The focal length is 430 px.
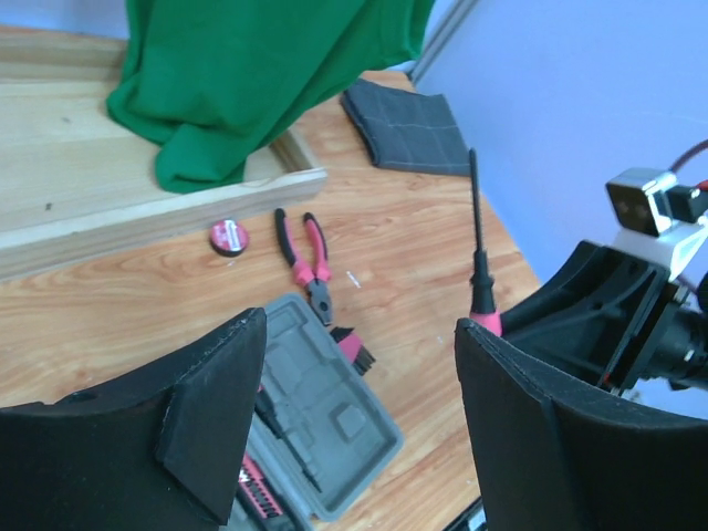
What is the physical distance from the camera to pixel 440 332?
589 millimetres

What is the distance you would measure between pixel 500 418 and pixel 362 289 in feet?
1.511

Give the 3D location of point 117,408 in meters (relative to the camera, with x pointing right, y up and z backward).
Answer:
(-0.037, -0.021, -0.065)

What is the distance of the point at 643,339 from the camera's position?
10.99 inches

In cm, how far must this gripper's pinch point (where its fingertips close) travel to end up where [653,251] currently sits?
24.9

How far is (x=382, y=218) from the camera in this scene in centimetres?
64.4

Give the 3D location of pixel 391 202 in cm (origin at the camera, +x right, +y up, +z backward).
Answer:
(4.7, 10.3, -67.3)

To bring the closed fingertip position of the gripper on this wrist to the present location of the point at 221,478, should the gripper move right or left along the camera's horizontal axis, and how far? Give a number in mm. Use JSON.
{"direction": "left", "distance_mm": 34}

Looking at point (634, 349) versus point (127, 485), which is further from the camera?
point (634, 349)

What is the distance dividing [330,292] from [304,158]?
6.89 inches

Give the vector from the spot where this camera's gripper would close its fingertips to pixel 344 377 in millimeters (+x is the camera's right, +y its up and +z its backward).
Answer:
(-17, -98, -316)

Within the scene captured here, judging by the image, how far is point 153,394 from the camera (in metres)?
0.076

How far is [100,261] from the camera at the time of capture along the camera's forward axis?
0.412m

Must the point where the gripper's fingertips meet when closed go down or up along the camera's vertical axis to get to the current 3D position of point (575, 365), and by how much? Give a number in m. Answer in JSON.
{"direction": "down", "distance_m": 0.046}

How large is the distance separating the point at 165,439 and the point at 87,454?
2.2 cm

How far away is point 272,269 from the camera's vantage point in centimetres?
50.6

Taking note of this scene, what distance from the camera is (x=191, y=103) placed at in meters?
0.462

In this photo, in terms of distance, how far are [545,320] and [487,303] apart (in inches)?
1.67

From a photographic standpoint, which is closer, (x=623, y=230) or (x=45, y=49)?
(x=623, y=230)

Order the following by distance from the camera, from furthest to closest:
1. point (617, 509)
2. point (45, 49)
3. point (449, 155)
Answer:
point (449, 155) > point (45, 49) > point (617, 509)

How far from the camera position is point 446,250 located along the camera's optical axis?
2.240ft

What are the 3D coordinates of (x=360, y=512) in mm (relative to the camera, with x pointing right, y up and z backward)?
(-1, -236, -416)

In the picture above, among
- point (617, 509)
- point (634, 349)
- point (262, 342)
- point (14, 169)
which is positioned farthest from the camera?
point (14, 169)

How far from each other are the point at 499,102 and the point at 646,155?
0.279m

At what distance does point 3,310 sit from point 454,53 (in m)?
0.854

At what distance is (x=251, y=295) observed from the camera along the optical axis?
1.558 feet

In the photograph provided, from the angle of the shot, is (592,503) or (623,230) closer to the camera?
(592,503)
